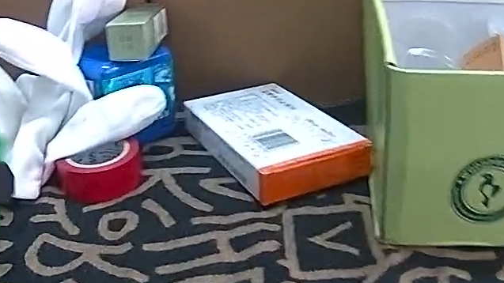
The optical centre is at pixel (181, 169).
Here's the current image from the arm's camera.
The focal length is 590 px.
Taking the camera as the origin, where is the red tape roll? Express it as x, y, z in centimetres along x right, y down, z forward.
[-4.1, 0.7, 30.9]
